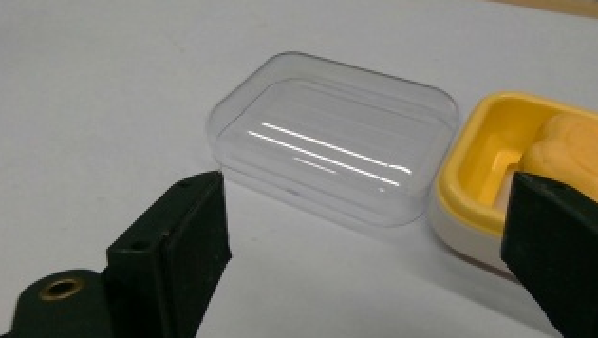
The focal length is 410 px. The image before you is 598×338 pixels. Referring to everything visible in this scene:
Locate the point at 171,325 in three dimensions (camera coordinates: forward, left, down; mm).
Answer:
(70, 21, 27)

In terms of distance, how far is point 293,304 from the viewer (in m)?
0.175

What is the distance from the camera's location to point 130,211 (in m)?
0.220

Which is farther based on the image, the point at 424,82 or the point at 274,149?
the point at 424,82

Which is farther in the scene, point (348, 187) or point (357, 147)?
point (357, 147)

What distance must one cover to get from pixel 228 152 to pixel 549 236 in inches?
7.55

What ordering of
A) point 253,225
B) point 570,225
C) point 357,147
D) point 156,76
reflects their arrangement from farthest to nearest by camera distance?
1. point 156,76
2. point 357,147
3. point 253,225
4. point 570,225

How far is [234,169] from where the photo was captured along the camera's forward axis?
23.5 cm

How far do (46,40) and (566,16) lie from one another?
436mm

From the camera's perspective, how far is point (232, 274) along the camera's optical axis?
0.619 feet

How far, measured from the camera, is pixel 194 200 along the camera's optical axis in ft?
0.274

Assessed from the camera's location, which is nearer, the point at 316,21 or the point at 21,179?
the point at 21,179

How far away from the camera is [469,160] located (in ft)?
0.616

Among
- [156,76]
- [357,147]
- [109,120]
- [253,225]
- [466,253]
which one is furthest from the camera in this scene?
[156,76]

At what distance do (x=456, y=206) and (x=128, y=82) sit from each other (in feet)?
0.807

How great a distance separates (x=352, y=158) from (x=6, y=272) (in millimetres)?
179

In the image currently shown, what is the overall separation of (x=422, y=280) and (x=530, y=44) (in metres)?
0.231

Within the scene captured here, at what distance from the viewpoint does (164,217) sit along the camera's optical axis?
7.8 centimetres

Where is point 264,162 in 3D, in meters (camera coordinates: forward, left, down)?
(0.238, 0.019, -0.004)

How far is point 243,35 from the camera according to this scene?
344mm

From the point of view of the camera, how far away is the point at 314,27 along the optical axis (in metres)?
0.345

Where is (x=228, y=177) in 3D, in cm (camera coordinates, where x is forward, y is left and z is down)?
(23.2, 3.8, 0.5)

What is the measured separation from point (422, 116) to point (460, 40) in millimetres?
103
